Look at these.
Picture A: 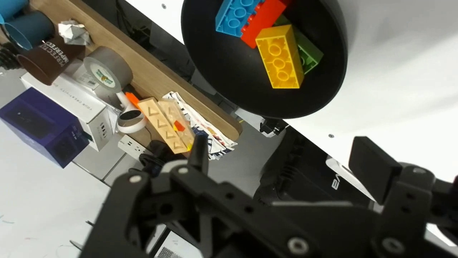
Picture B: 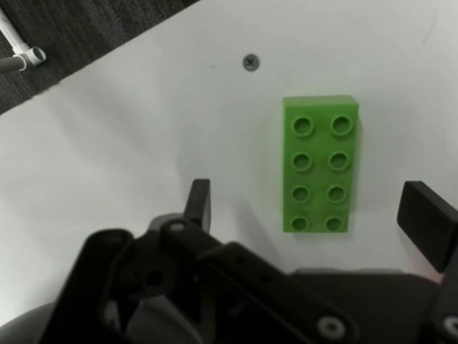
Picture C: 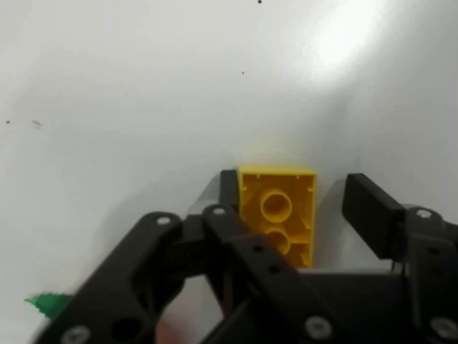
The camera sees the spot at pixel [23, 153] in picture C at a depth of 0.182m.
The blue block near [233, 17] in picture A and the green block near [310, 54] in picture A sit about 0.088m from each other.
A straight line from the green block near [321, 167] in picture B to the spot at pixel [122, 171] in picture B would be 0.107m long.
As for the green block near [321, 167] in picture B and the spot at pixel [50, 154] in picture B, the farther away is the spot at pixel [50, 154] in picture B.
